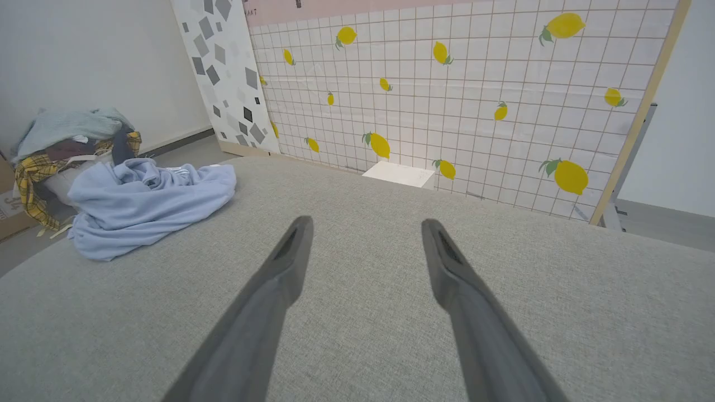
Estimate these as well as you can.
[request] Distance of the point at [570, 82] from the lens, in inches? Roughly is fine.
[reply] 25
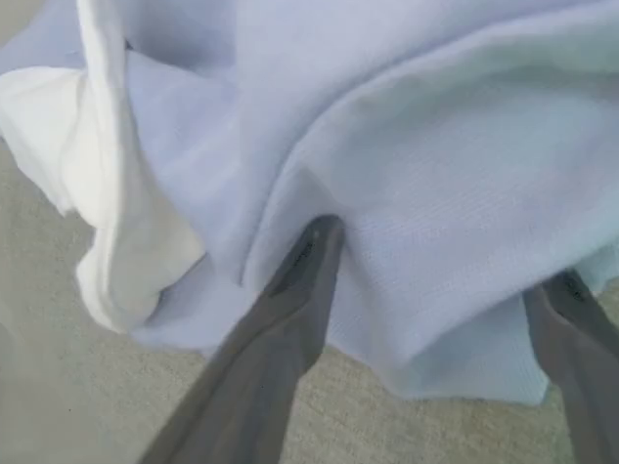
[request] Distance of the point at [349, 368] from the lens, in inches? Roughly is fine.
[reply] 6
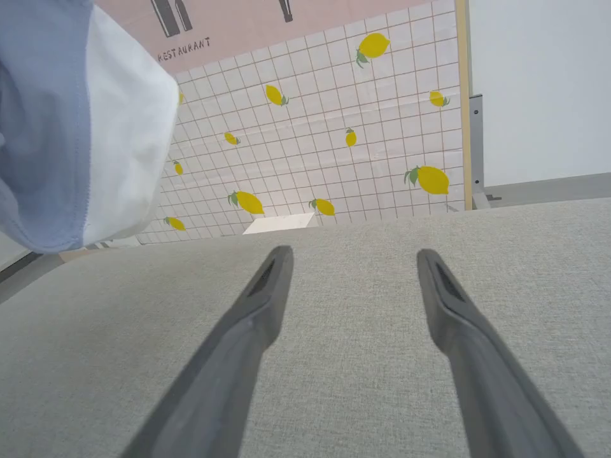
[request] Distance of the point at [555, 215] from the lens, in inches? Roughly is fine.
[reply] 12
